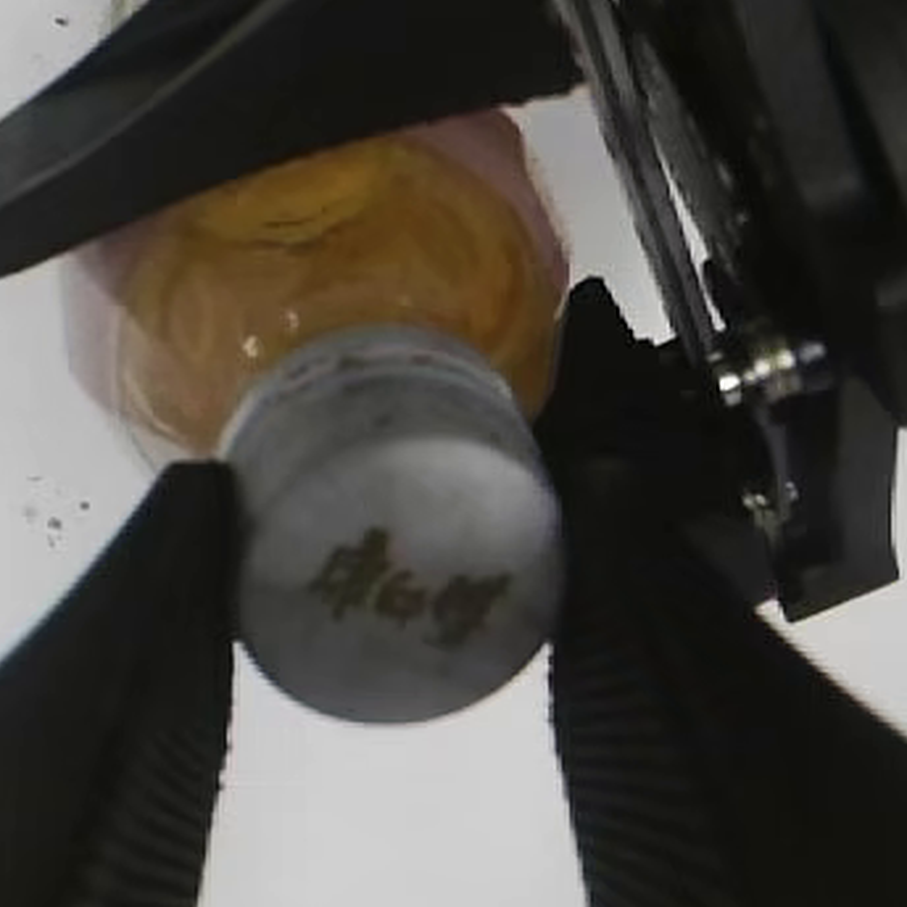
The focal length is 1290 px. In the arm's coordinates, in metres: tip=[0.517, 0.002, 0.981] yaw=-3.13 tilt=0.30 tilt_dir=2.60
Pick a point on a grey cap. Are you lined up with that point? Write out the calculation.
Grey cap: at (394, 560)
Where the gripper would land: (399, 571)
Error right in the picture ≈ -0.003 m
Error up in the picture ≈ 0.010 m
Picture right, in the arm's axes = (cos(yaw), sin(yaw)) = (cos(-3.13), sin(-3.13)) = (-1.000, -0.012)
Picture up, in the arm's axes = (-sin(yaw), cos(yaw)) = (0.012, -1.000)
Move = error right × picture right + error up × picture up = -0.003 × (-1.000, -0.012) + 0.010 × (0.012, -1.000) = (0.003, -0.010) m
Goal = tip + move = (0.517, 0.002) + (0.003, -0.010) = (0.520, -0.008) m
Length of the move = √(0.003² + (-0.010)²) = 0.010 m
Lined up (within 0.02 m)? 0.010 < 0.02, so yes
